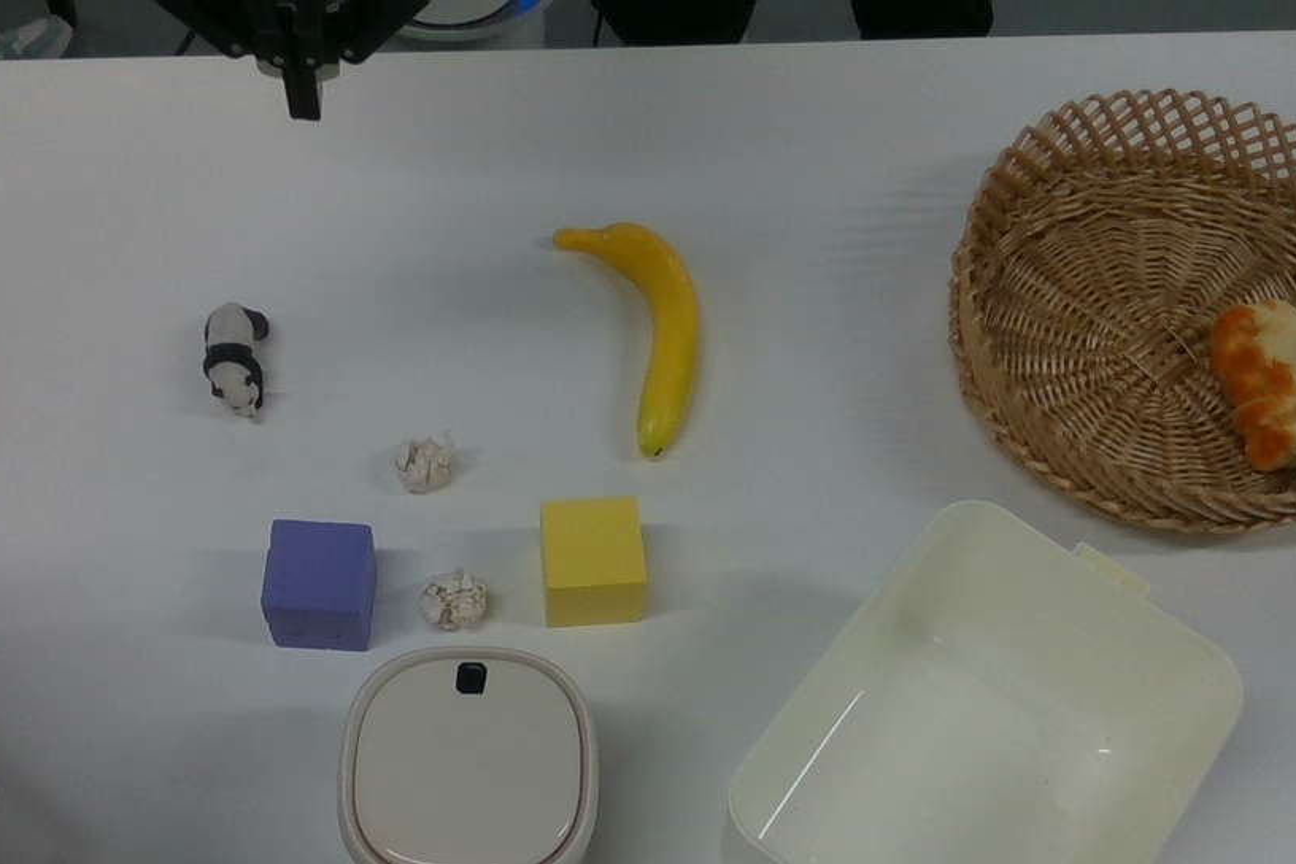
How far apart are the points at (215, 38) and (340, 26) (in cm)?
5.6
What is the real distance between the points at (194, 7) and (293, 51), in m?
0.05
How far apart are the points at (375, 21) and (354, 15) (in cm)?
2.6
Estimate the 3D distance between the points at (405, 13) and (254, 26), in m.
0.07
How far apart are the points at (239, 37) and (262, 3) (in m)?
0.03
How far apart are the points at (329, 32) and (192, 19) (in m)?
0.06
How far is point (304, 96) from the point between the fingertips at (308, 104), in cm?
1.1
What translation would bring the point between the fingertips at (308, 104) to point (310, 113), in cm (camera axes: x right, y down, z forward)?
0.3, 0.8, -1.0
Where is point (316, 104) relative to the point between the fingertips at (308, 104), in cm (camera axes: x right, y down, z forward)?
0.7, 0.5, -1.6
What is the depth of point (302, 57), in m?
0.65
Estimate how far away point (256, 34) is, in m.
0.63
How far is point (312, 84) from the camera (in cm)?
66.4
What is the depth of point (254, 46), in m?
0.65
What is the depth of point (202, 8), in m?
0.62
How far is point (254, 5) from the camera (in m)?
0.61
